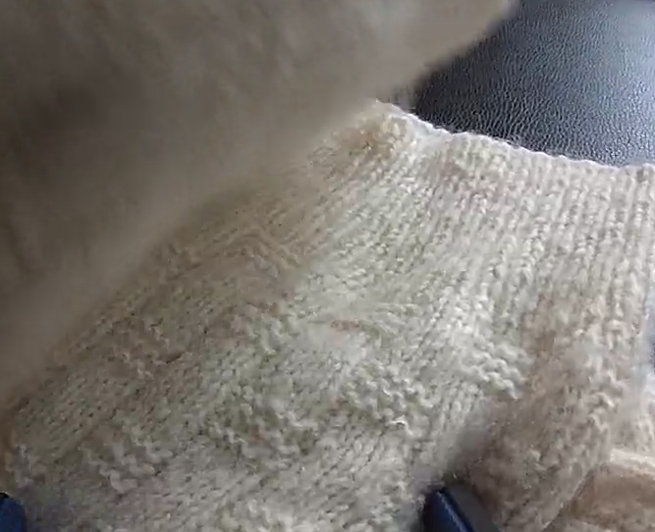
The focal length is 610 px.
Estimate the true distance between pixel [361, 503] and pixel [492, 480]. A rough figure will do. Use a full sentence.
The actual distance between pixel [361, 503] and pixel [492, 480] is close to 1 inch.
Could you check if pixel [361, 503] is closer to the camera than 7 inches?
yes
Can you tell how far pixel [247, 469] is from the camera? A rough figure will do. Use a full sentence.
From the viewpoint of this photo, pixel [247, 469] is 3 inches away.
